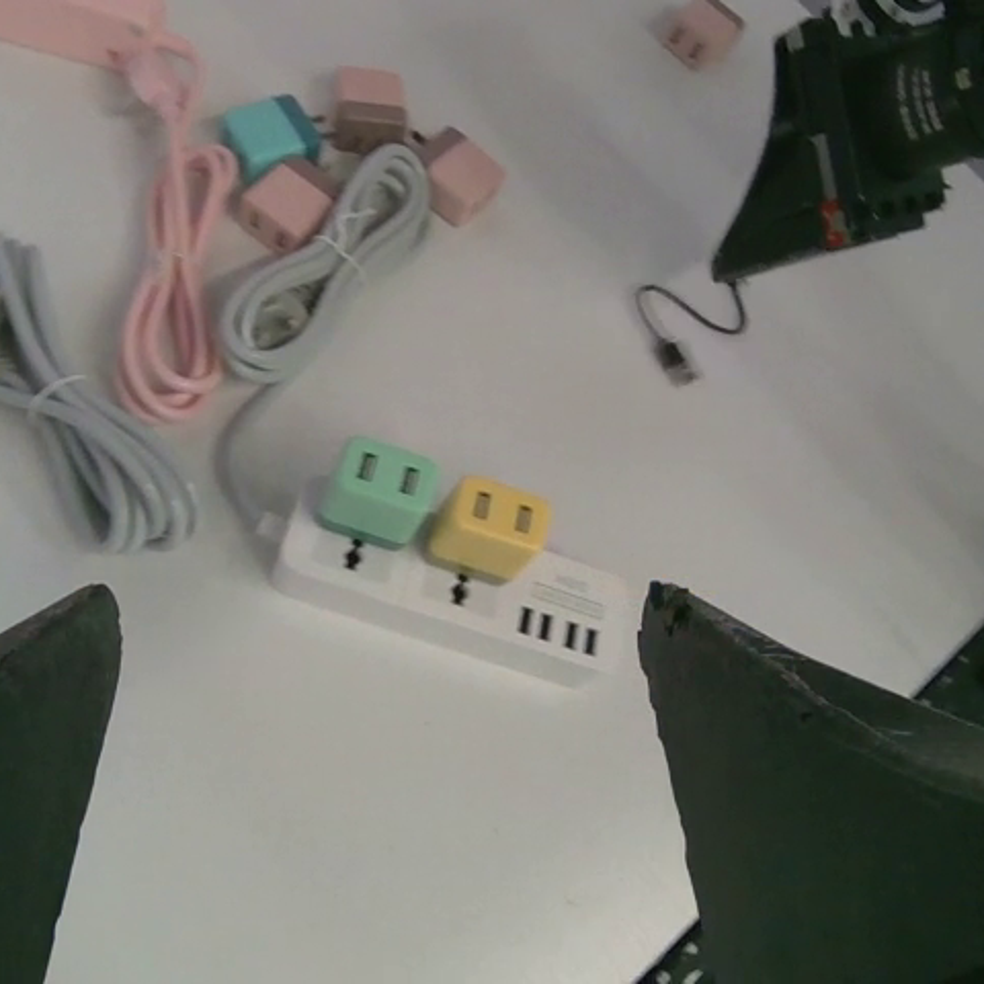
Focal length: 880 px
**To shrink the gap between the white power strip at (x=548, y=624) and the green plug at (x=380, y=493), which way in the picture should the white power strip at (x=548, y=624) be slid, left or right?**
Left.

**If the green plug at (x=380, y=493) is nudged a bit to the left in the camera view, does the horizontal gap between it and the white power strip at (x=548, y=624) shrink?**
No.

